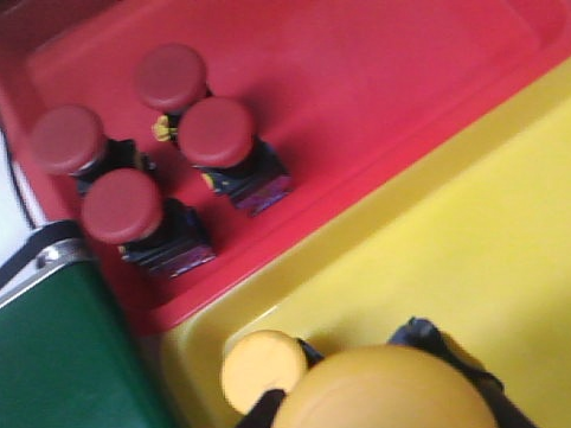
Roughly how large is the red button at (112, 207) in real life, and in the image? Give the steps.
Actual span ≈ 3.9 cm
Edges: (80, 214), (160, 198)
Span in pixels = √((160 - 80)² + (214 - 198)²) = 82 px
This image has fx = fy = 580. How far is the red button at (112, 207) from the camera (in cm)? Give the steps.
Depth = focal length · actual span / span in pixels = 580 · 3.9 / 82 = 27.6 cm
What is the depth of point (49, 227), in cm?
28.8
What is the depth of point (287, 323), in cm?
33.1
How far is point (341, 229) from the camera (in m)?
0.322
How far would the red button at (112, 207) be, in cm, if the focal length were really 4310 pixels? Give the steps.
Depth = focal length · actual span / span in pixels = 4310 · 3.9 / 82 = 205.0 cm
